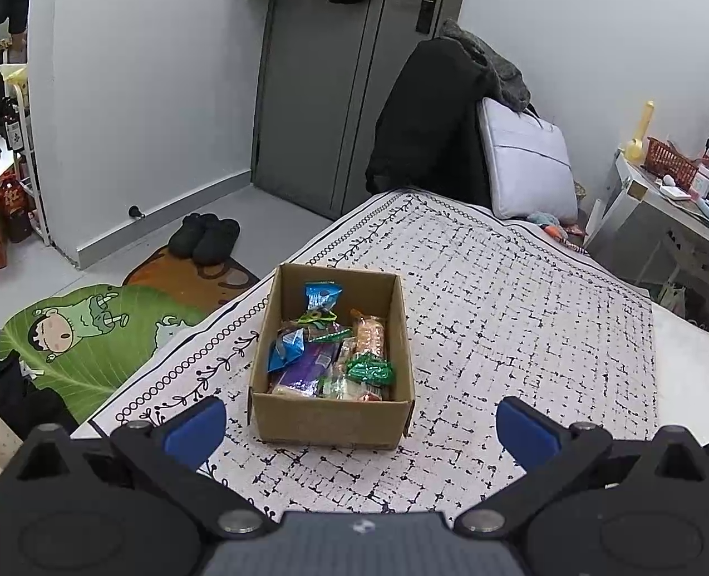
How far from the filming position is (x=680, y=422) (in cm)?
49.0

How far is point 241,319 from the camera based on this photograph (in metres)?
0.540

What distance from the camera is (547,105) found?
1.087m

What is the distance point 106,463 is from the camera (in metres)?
0.075

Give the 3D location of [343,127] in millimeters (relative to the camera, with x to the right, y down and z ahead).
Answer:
(-43, -620, 1514)

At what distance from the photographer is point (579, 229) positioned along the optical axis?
1.069 meters

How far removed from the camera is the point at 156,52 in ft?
3.618

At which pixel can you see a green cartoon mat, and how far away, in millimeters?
(88,331), 1010 millimeters

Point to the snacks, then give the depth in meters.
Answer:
(328,359), 0.469 meters

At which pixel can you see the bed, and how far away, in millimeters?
[533,286], 716 millimeters

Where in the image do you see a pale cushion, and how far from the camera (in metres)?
[525, 164], 0.886 metres

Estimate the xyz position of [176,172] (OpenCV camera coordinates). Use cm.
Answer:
(-68.7, -44.9, 145.0)

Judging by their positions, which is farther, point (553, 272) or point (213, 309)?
point (213, 309)

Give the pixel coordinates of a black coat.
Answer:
(428, 119)

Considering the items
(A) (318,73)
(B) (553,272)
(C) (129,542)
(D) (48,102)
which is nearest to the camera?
(C) (129,542)

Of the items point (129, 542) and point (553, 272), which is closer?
point (129, 542)

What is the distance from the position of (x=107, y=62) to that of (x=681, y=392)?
1.662 metres

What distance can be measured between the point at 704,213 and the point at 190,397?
104.4 centimetres

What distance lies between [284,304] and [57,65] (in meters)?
1.054

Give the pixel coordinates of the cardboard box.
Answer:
(330, 420)

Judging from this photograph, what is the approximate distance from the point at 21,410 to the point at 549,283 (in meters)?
1.171

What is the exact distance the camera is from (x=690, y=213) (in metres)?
0.656

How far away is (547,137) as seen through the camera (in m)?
0.970
